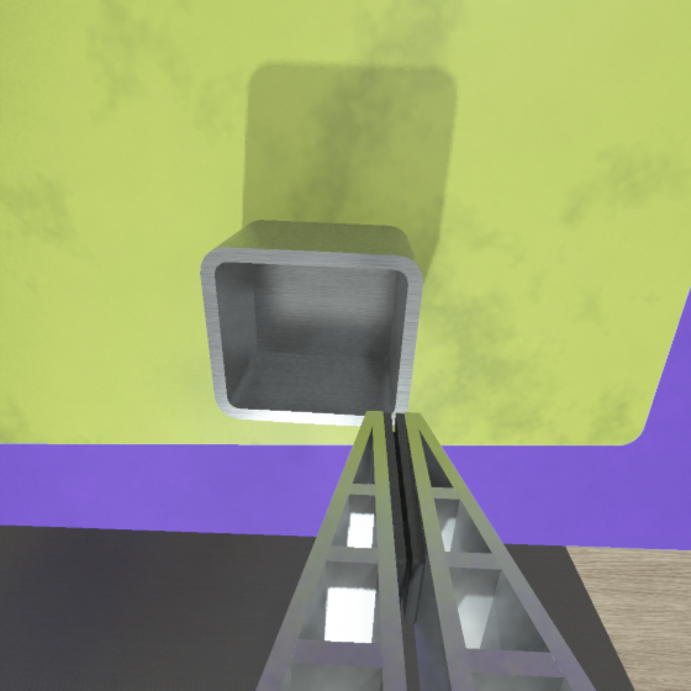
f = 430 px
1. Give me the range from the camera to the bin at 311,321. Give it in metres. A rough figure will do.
The bin at 311,321 sits about 0.26 m away.
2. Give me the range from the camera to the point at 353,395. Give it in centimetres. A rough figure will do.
Its depth is about 23 cm.
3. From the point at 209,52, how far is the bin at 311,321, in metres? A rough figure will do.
About 0.14 m, straight-line.
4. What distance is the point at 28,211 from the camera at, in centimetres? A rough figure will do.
It's about 24 cm away.
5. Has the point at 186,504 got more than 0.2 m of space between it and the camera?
yes
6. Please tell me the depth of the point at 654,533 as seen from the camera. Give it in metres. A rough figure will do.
Estimated at 0.32 m.
